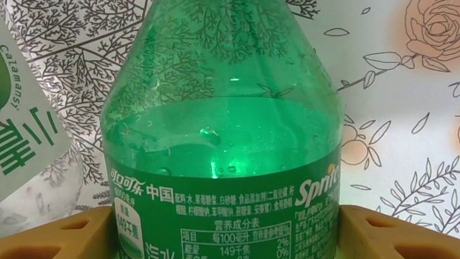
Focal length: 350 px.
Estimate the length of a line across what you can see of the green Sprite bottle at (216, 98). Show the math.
Physical size ≈ 5.3 cm
Opposite edges: (108, 98), (339, 98)
Apparent size = 339 - 108 = 231 px
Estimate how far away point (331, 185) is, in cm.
7.8
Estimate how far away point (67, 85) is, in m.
0.129
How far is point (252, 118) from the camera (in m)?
0.067
